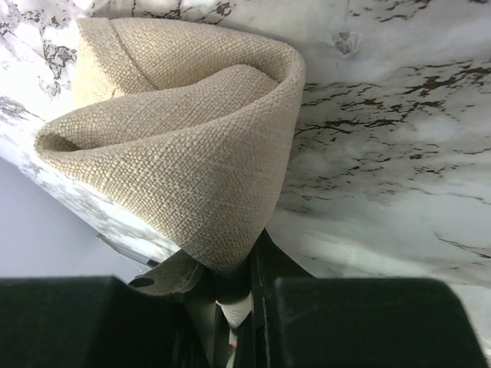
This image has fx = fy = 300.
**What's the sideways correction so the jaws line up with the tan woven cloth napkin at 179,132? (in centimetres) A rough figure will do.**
1 to the left

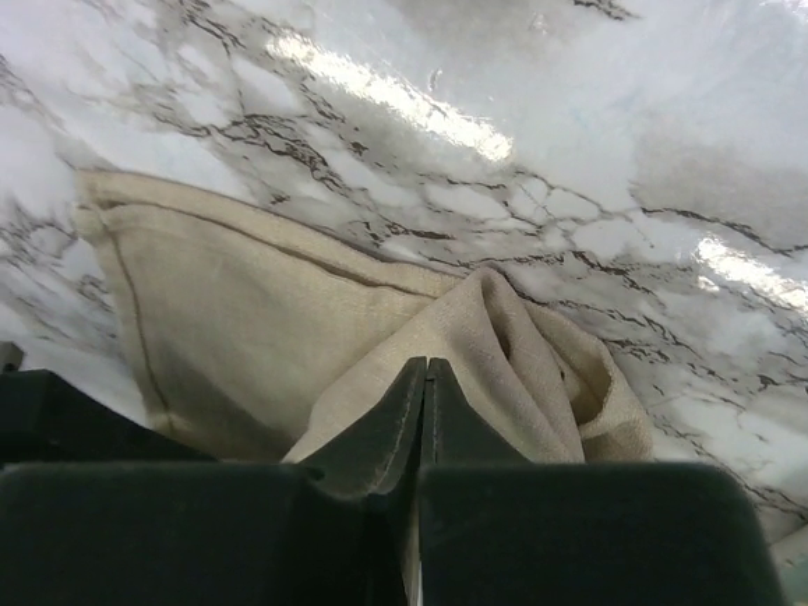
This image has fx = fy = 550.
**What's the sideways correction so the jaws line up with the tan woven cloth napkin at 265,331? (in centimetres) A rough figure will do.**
6 to the left

